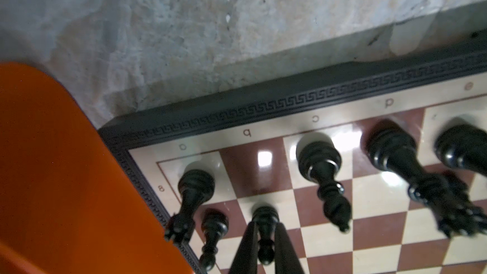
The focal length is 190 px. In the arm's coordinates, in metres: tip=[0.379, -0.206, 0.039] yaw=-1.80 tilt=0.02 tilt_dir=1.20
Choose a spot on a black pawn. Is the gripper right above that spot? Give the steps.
Black pawn: at (265, 215)
Going straight down, the gripper lands at: (263, 211)
Gap right in the image ≈ 0.001 m
Gap up in the image ≈ -0.002 m
Image right, in the arm's axes = (cos(yaw), sin(yaw)) = (cos(-1.80), sin(-1.80)) = (-0.227, -0.974)
Image up, in the arm's axes = (-sin(yaw), cos(yaw)) = (0.974, -0.227)
Move = gap right × image right + gap up × image up = 0.001 × (-0.227, -0.974) + (-0.002) × (0.974, -0.227) = (-0.002, -0.001) m
New position = tip + move = (0.379, -0.206) + (-0.002, -0.001) = (0.377, -0.207) m
Length of the move = √((-0.002)² + (-0.001)²) = 0.002 m
Lined up (within 0.02 m)? 0.002 < 0.02, so yes
